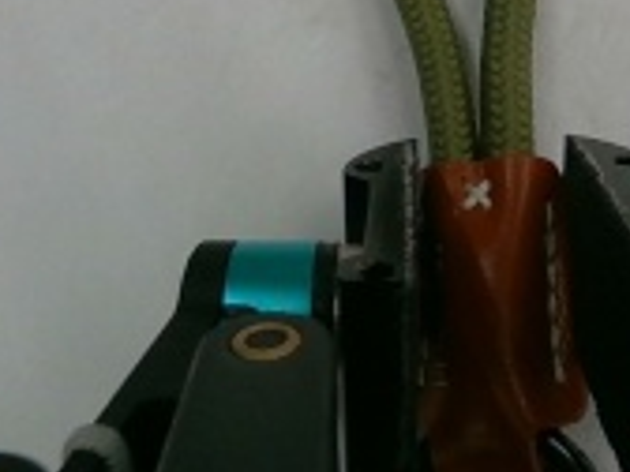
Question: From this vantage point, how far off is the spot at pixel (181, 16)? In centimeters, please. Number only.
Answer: 13.0

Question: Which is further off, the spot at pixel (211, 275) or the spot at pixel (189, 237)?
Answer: spot at pixel (189, 237)

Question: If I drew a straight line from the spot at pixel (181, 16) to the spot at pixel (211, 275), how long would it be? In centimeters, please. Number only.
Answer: 6.2

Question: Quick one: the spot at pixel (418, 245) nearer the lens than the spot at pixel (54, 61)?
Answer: yes

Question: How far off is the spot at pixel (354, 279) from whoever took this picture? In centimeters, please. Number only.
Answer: 7.3

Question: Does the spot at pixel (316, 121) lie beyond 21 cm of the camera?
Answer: no

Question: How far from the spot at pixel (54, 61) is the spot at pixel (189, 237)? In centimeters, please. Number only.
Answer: 3.8

